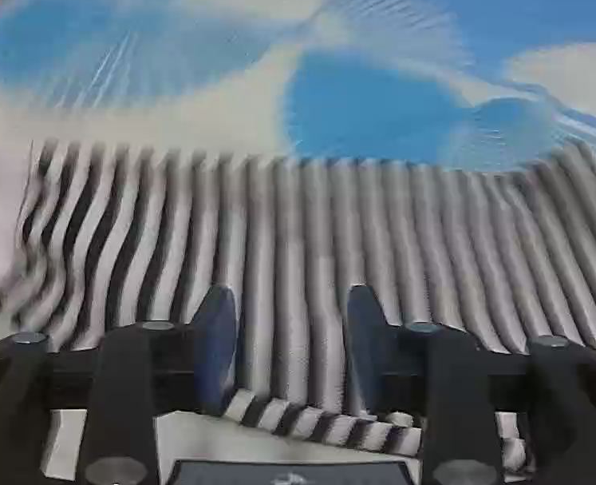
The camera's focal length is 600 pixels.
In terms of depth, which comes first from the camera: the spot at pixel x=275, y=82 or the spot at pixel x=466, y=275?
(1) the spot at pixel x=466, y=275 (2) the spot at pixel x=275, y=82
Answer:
1
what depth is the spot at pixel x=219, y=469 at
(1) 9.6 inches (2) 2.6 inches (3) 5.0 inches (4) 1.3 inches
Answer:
2
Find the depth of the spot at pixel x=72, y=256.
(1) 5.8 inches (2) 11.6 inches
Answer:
2
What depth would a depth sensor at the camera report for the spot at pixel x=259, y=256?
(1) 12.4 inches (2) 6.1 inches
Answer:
1
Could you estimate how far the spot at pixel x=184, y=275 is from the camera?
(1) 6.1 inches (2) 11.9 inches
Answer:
2
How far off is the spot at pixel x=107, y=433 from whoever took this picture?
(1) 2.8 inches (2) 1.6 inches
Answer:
1
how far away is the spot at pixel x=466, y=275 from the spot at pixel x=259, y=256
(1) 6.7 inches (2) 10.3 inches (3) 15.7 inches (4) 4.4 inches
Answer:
4
